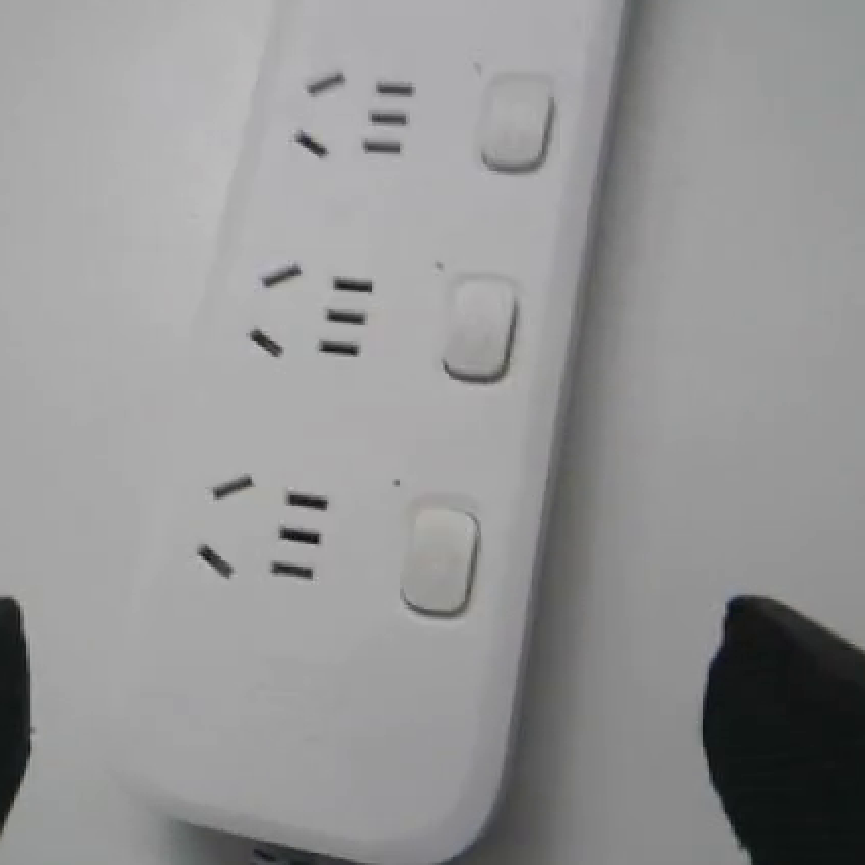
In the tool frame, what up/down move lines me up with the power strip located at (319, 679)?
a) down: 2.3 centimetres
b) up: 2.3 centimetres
a
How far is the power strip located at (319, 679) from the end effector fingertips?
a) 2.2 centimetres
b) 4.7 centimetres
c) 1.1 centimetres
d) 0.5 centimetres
b
